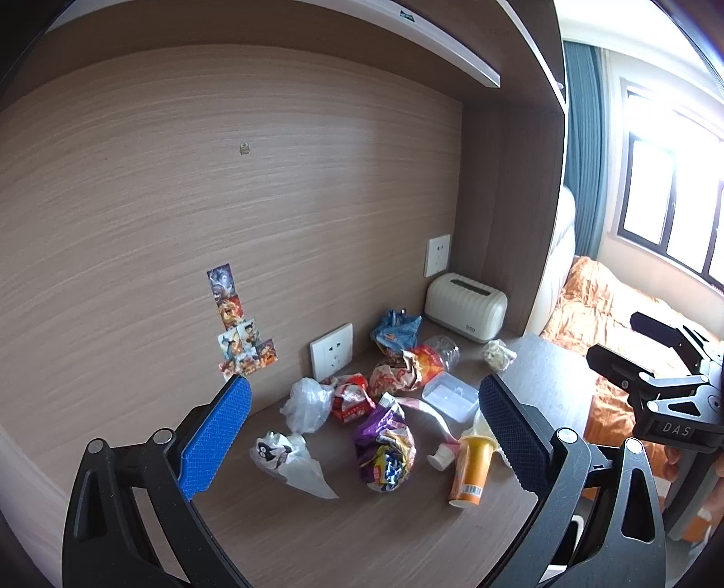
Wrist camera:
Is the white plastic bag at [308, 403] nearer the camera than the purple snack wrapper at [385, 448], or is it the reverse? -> the purple snack wrapper
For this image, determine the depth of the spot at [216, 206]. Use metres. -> around 0.246 metres
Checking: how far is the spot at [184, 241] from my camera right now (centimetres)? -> around 23.5 centimetres
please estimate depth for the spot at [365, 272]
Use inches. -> around 17.8 inches
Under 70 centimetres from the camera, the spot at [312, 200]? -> yep
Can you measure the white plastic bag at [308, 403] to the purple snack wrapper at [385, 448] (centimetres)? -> around 11.4 centimetres
